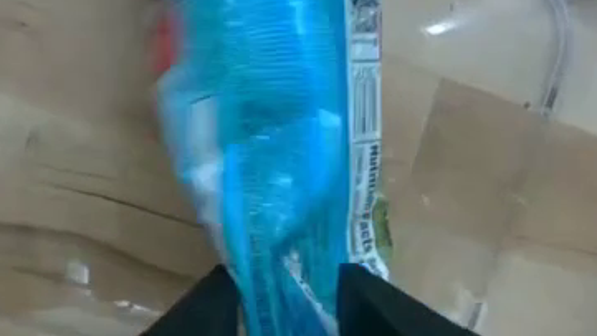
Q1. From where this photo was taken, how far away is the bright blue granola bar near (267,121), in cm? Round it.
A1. 10 cm.

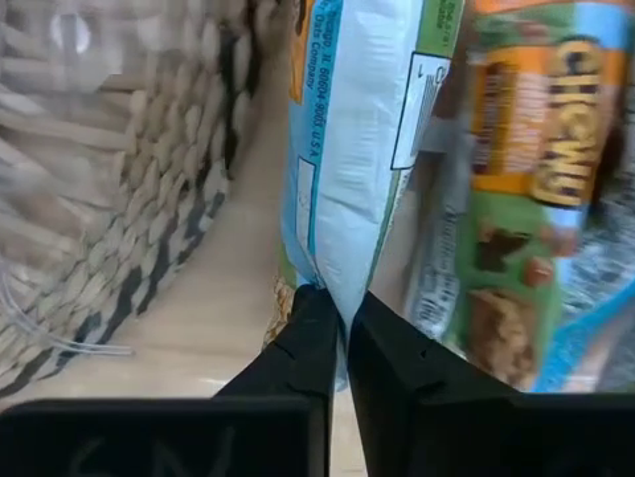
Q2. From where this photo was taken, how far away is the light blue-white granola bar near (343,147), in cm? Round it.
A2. 9 cm.

